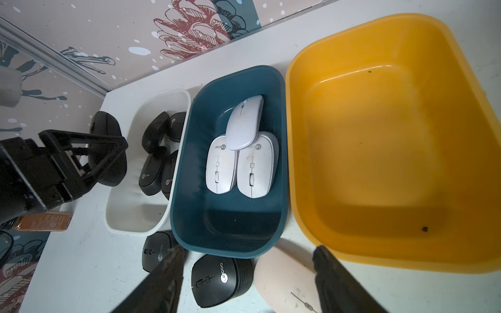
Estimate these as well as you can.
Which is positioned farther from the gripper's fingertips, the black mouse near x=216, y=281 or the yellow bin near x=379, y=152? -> yellow bin
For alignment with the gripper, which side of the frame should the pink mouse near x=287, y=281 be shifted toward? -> left
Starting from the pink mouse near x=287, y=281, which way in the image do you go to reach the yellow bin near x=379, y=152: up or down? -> up
